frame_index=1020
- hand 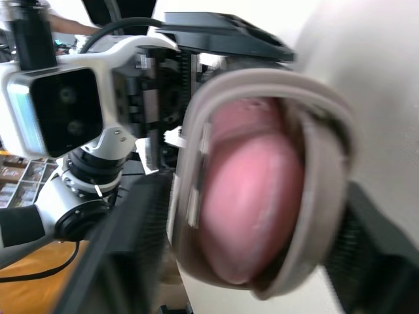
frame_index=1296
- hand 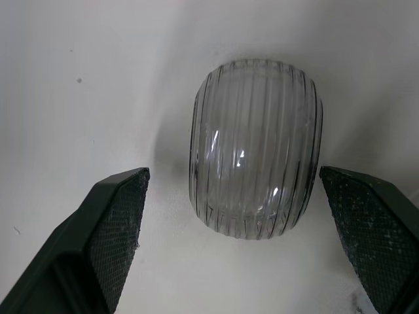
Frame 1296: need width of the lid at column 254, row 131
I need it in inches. 1.7
